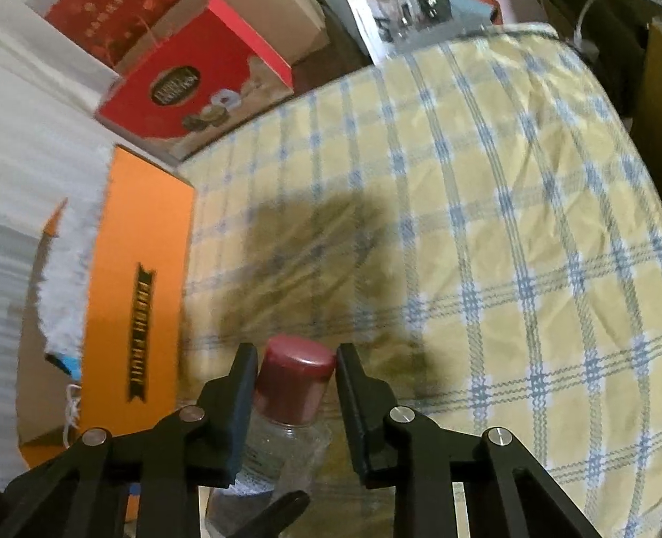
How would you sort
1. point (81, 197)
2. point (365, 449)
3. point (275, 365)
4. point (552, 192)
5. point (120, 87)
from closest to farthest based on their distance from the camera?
point (365, 449), point (275, 365), point (552, 192), point (81, 197), point (120, 87)

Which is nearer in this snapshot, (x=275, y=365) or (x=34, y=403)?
(x=275, y=365)

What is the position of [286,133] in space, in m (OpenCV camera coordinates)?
(-0.035, -0.111, 0.248)

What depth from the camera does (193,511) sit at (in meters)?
0.050

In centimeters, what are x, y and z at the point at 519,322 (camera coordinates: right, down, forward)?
(8.9, 2.5, 13.5)

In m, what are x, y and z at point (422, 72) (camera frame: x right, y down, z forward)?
(0.070, -0.141, 0.200)

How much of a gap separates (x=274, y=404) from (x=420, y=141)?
0.167m

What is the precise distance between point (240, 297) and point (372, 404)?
156 millimetres

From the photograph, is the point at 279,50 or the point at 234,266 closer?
the point at 234,266

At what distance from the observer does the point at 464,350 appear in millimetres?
144

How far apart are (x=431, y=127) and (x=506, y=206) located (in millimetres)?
72

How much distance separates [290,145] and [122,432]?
24.1 cm

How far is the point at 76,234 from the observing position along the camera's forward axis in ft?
0.663

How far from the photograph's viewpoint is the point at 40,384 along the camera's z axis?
266mm

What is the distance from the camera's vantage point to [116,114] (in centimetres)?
49.4

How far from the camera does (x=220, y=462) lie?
2.55 inches

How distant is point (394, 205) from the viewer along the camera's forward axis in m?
0.185

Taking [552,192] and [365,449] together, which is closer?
[365,449]

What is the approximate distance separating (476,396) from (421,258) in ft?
0.249

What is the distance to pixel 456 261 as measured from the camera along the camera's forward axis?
0.520ft

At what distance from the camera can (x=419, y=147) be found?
0.187 meters

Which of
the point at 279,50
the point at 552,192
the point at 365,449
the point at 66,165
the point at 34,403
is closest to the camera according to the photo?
the point at 365,449

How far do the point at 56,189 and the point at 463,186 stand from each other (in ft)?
1.736
